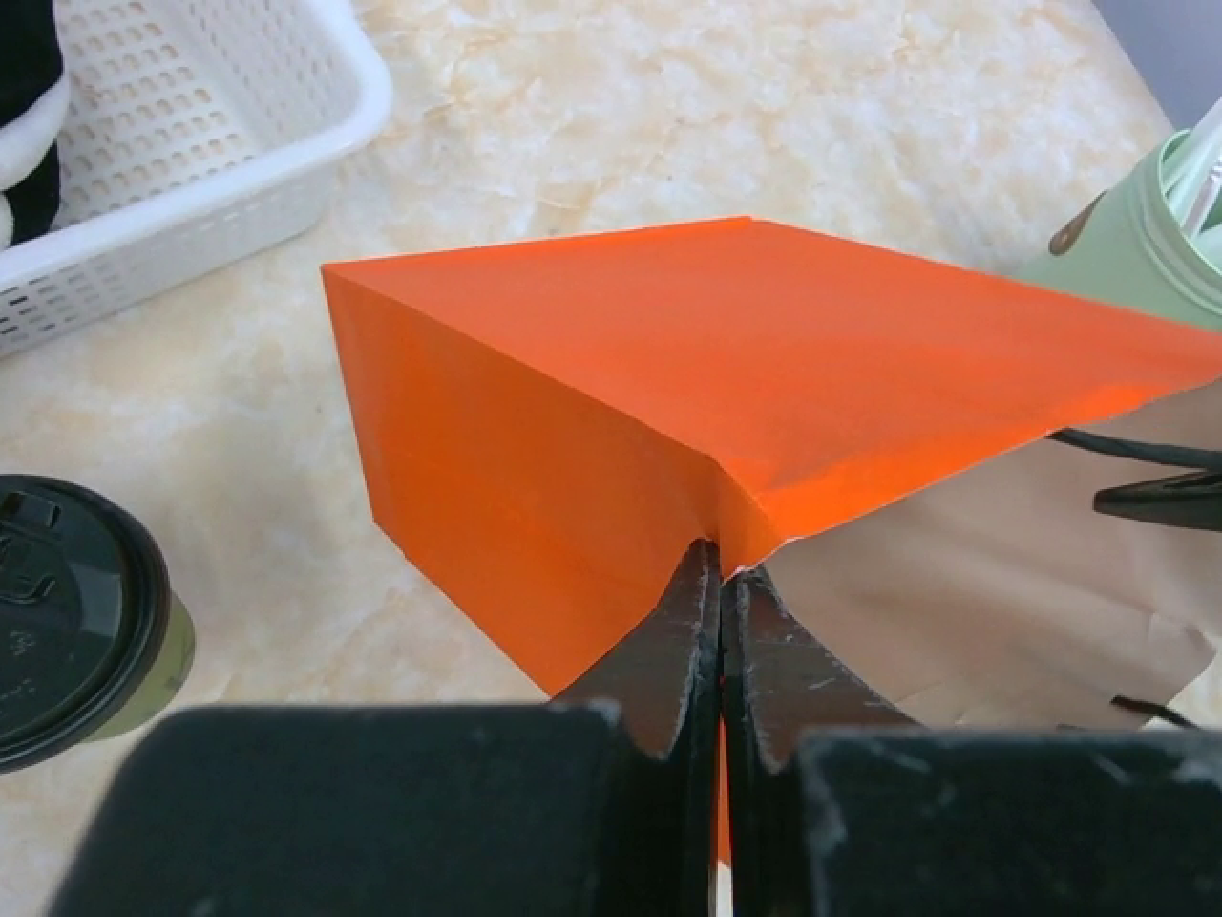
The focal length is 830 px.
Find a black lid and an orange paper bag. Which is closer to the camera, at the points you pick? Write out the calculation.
Black lid: at (33, 568), depth ≈ 24.7 cm
Orange paper bag: at (747, 383), depth ≈ 17.3 cm
Compare the depths: 17.3 < 24.7
Closer to the camera: orange paper bag
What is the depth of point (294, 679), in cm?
35.9
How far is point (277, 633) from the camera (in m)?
0.363
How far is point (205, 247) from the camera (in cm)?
37.1
